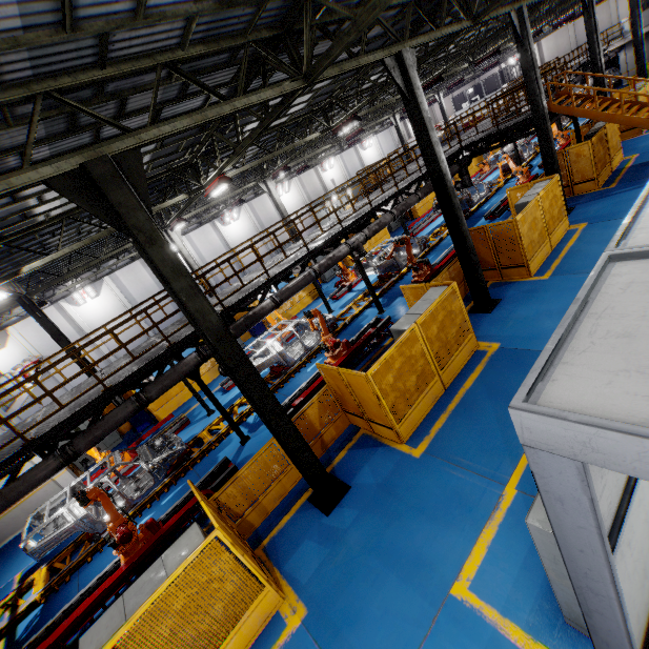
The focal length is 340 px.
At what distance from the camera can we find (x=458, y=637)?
4762 millimetres

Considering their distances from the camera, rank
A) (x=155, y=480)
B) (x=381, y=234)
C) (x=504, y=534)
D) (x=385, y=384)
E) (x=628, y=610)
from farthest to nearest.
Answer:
(x=381, y=234) > (x=155, y=480) > (x=385, y=384) > (x=504, y=534) > (x=628, y=610)

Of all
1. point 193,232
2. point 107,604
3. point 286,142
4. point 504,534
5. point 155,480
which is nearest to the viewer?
point 504,534

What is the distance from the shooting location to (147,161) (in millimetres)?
10653

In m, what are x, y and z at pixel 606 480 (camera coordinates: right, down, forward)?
(1.98, 1.09, 2.34)

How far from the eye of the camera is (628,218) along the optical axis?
3265 millimetres

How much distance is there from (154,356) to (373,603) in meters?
8.33

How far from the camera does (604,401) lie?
186cm

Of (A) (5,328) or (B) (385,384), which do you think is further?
(A) (5,328)

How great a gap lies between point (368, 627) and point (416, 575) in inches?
42.6

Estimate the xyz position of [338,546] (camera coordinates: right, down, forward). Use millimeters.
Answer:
(279, 4506, 6801)

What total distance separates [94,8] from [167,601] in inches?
324

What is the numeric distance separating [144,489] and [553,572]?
11.4 m

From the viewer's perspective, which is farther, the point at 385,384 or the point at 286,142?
the point at 286,142

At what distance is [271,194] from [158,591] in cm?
2253

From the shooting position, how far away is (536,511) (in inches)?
143

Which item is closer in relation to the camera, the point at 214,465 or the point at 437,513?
the point at 437,513

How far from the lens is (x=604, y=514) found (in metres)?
2.34

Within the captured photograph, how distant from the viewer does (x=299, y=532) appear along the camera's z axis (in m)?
7.51

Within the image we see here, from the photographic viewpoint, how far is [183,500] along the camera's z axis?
1008 centimetres

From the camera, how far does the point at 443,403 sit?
28.8 feet

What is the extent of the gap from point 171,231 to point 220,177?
8182 mm

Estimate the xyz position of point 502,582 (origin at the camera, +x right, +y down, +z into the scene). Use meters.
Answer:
(2.70, 3.90, 5.06)
